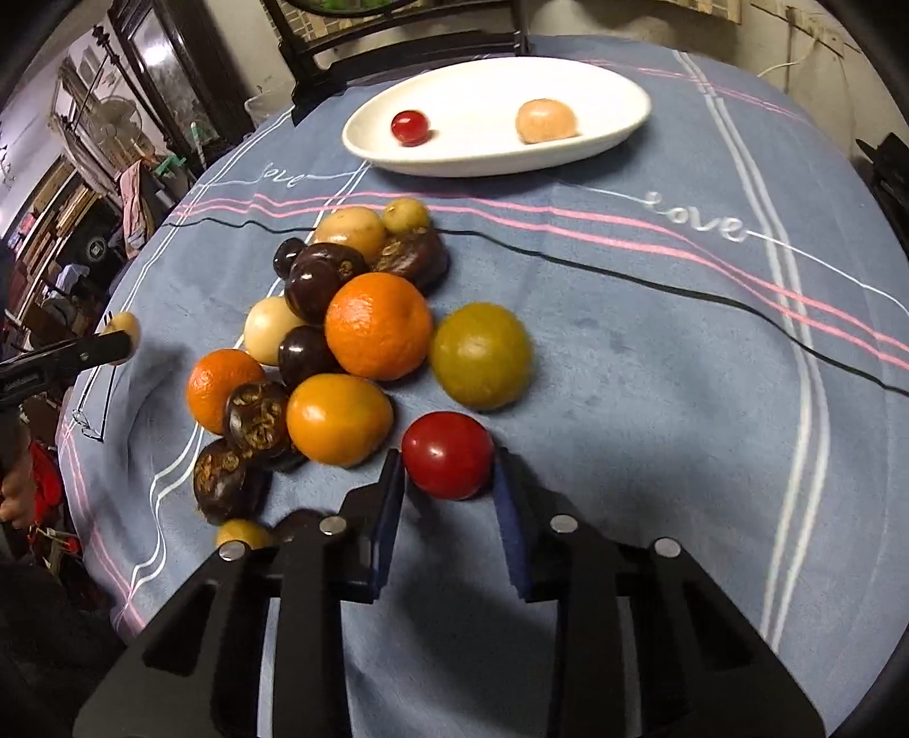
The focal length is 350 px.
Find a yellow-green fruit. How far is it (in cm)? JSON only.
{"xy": [481, 352], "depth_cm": 11.8}
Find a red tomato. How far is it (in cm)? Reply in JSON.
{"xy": [446, 449], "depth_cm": 10.8}
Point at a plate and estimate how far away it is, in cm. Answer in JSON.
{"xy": [471, 101], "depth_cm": 26.7}
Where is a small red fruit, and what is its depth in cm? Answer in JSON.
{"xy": [408, 126], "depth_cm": 22.5}
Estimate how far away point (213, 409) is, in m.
0.138
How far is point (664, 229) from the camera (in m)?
0.154
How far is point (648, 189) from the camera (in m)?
0.171
